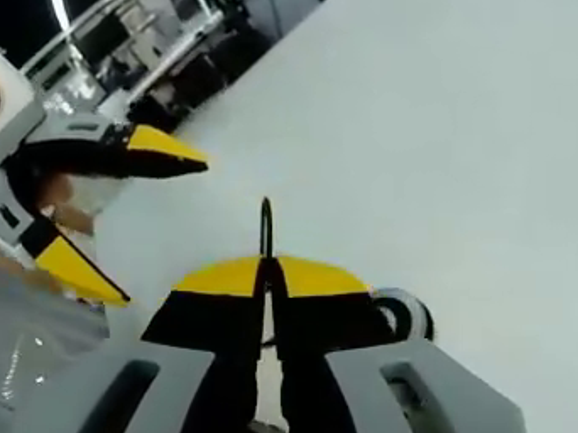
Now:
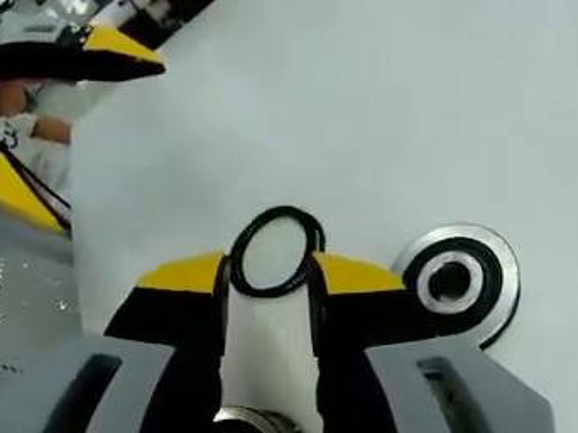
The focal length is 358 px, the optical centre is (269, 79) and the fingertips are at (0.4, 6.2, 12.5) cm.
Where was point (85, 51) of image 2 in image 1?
[129, 150]
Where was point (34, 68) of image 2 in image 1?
[81, 163]
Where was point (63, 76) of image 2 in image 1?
[109, 172]
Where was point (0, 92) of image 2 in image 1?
[48, 183]
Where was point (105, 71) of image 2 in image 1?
[149, 168]
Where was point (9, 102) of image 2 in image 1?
[56, 192]
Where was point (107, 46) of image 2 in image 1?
[150, 146]
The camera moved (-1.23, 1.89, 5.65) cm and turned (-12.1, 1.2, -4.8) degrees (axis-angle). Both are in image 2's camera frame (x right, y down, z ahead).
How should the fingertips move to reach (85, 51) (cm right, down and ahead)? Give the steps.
Same point in image 1: (129, 150)
Lens distortion: too large to triangulate
Depth ≈ 17.8 cm
Right of the camera ≈ -10.1 cm
Down from the camera ≈ -1.5 cm
Offset = (right, down, depth) - fingertips = (-10.1, -1.5, 17.8) - (0.4, 6.2, 12.5) = (-10.5, -7.7, 5.3) cm
Between the fingers? no
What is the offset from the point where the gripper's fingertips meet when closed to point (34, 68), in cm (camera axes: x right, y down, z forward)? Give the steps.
Same point in image 1: (81, 163)
Lens distortion: too large to triangulate
Depth ≈ 18.9 cm
Right of the camera ≈ -14.6 cm
Down from the camera ≈ -0.7 cm
Offset = (right, down, depth) - fingertips = (-14.6, -0.7, 18.9) - (0.4, 6.2, 12.5) = (-15.0, -6.9, 6.4) cm
Between the fingers? no
